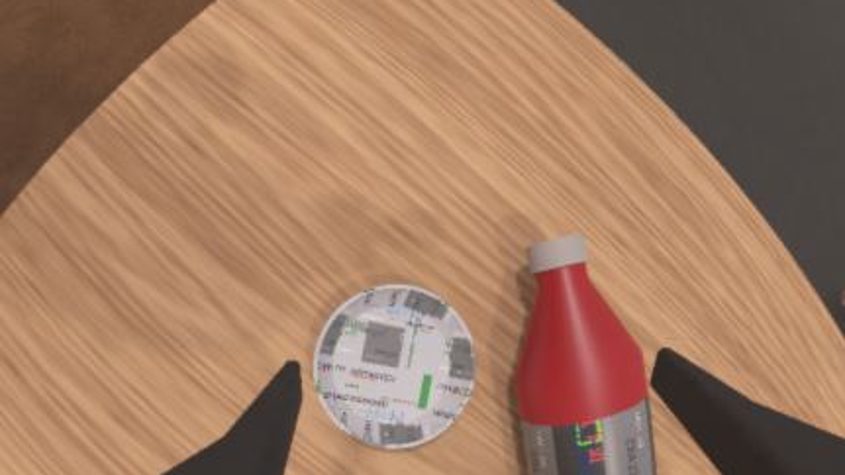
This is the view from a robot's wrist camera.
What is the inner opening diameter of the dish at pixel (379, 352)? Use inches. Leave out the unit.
2.9
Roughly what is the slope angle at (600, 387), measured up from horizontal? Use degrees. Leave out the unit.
18
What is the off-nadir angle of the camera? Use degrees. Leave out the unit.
20
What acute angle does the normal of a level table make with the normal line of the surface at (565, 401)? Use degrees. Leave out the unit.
47
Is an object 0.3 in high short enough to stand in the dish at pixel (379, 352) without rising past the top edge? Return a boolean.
True
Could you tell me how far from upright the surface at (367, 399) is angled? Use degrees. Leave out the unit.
90
